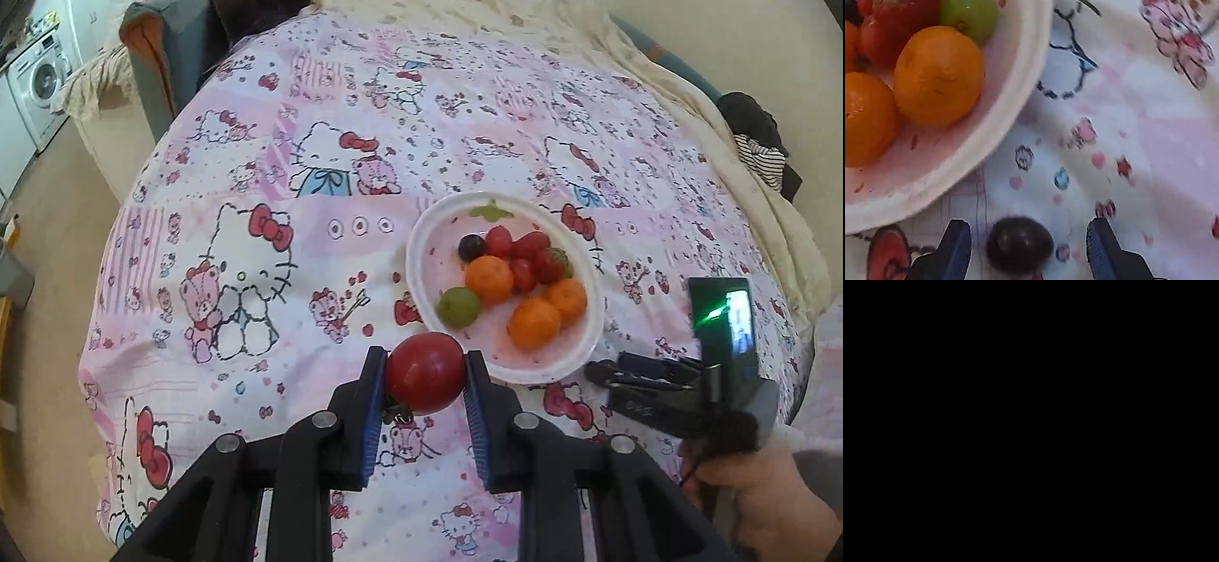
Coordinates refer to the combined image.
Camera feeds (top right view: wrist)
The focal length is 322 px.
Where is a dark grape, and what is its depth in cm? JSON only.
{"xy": [1020, 247], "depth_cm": 11.4}
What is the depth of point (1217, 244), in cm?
10.1
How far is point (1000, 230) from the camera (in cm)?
11.8
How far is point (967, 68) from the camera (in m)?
0.12
